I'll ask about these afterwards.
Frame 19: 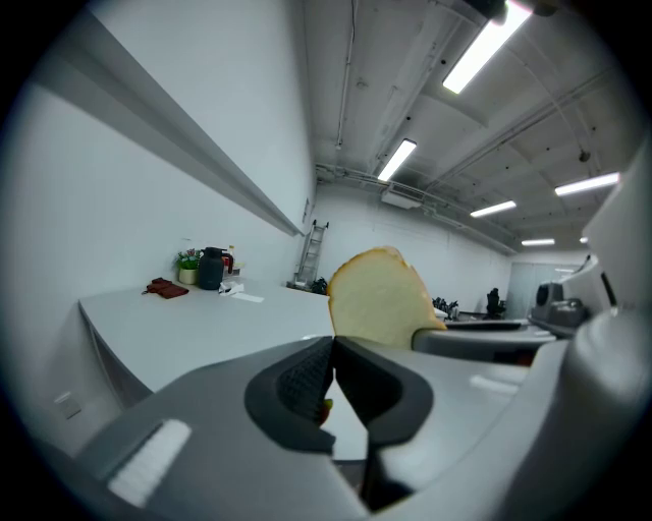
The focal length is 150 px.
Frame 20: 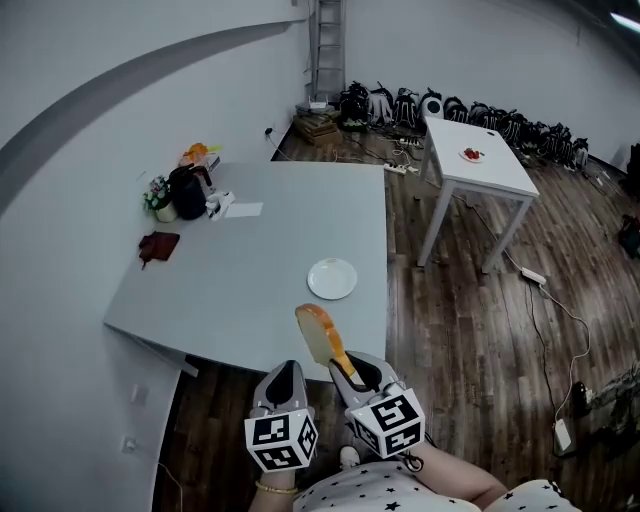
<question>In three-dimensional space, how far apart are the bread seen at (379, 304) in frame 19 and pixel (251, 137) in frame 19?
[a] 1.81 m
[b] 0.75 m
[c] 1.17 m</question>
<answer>[c]</answer>
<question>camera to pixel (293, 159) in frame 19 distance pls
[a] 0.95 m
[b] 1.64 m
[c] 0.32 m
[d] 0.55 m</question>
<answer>[b]</answer>
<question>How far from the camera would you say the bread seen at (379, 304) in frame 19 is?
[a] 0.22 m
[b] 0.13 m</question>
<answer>[b]</answer>
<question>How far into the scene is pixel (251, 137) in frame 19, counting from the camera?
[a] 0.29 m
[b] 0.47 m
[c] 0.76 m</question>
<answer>[c]</answer>
